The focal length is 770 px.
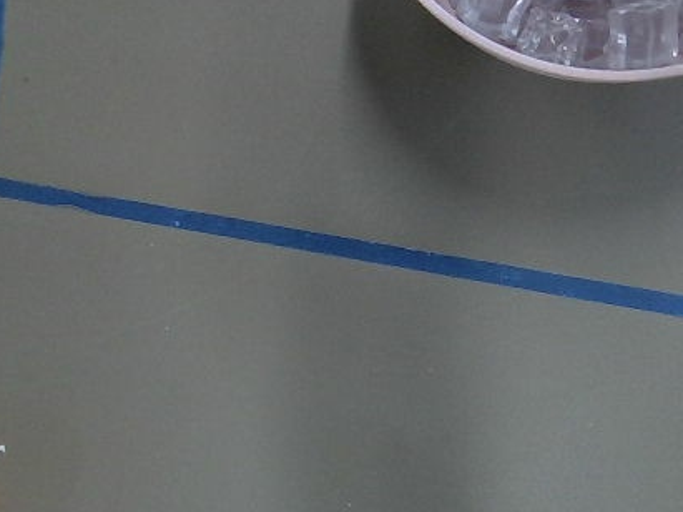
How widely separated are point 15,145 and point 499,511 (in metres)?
0.31

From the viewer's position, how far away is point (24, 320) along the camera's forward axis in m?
0.41

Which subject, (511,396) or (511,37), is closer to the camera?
(511,37)

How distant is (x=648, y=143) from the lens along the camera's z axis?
34.9 cm

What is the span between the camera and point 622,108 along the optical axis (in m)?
0.35

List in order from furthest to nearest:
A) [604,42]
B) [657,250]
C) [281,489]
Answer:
1. [281,489]
2. [657,250]
3. [604,42]

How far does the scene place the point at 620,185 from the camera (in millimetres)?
352

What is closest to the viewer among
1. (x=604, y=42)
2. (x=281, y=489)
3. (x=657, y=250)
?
(x=604, y=42)

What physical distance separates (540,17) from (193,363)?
9.17 inches

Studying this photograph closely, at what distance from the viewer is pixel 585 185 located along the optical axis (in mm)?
355

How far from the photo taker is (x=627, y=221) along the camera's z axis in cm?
35.2

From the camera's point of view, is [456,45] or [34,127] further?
[34,127]

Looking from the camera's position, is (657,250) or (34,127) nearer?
(657,250)

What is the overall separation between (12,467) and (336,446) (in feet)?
0.57

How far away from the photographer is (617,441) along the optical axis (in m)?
0.35

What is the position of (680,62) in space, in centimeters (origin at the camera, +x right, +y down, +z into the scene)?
(12.6, -7.2, 27.8)

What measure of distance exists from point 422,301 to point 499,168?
2.90 inches

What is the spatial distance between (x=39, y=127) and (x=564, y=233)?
27.1 centimetres

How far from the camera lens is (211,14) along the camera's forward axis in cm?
38.9

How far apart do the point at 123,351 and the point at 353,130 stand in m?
0.16

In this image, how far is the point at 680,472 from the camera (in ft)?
1.14

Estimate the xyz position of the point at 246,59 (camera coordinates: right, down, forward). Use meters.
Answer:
(-0.047, -0.098, 0.386)

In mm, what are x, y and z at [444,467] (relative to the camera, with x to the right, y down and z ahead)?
(50, 103, 370)
